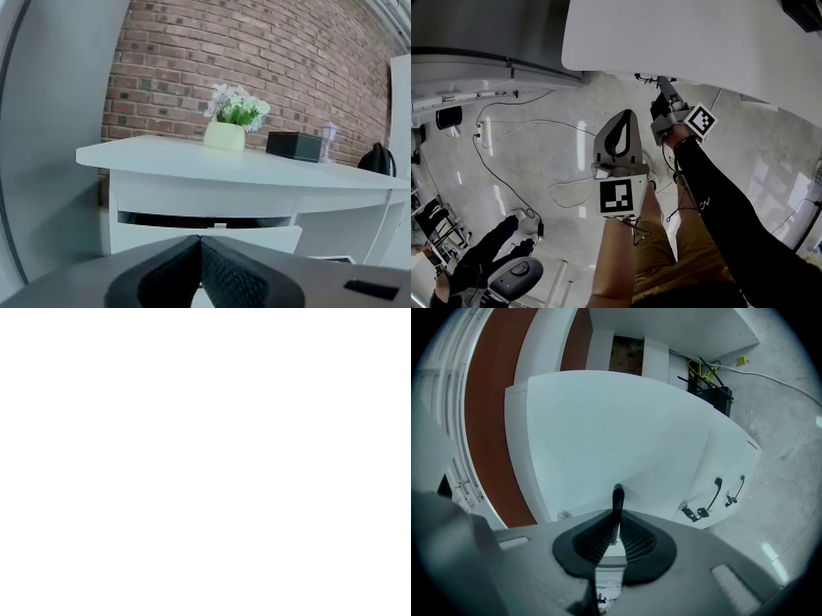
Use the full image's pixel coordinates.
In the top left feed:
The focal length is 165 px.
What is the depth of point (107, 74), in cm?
58.2
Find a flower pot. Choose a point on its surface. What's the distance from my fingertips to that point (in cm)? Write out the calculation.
Where the fingertips would meet: pixel (215, 232), depth ≈ 11.0 cm
Flower pot: pixel (228, 132), depth ≈ 46.4 cm
Ahead = object depth − fingertip depth = 46.4 − 11.0 = 35.4 cm
Right of the fingertips ≈ 6.3 cm
Down from the fingertips ≈ -12.2 cm
Total distance = √(ahead² + right² + down²) = √(35.4² + 6.3² + (-12.2)²) = 38.0 cm
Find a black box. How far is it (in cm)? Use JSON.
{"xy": [295, 145], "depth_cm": 53.4}
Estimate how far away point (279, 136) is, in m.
0.634
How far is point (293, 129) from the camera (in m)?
0.889
